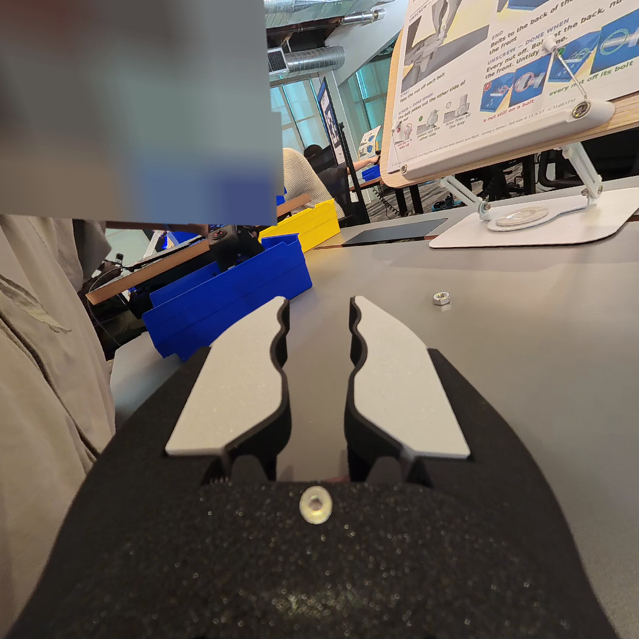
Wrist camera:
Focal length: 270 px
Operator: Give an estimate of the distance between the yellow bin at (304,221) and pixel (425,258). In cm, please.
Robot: Roughly 46.0 centimeters
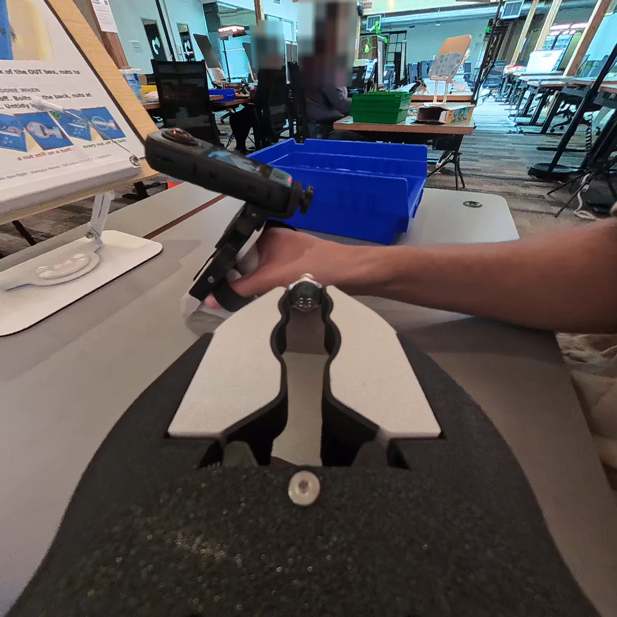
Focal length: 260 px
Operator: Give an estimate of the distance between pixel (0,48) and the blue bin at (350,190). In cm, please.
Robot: Roughly 39.1 centimeters
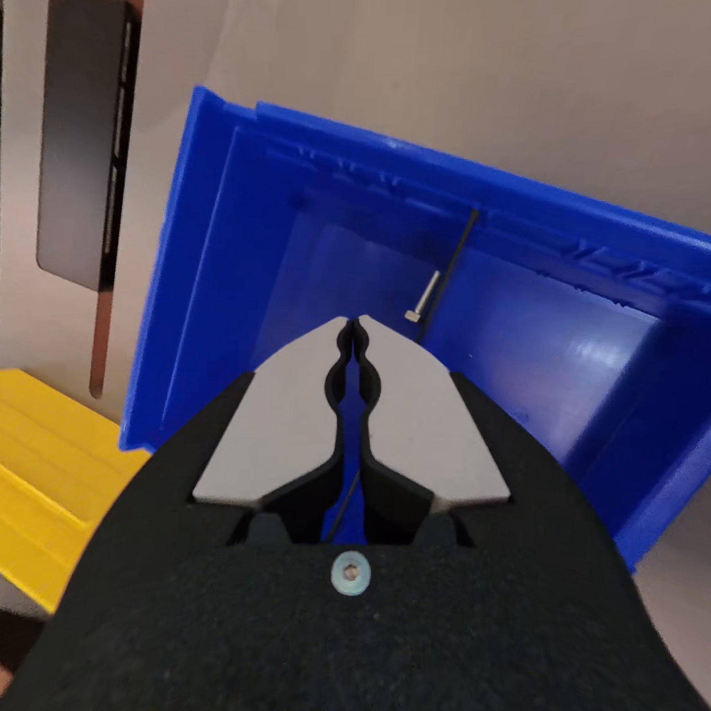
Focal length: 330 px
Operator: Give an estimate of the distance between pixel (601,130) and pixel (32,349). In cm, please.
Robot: Roughly 56.8 centimeters
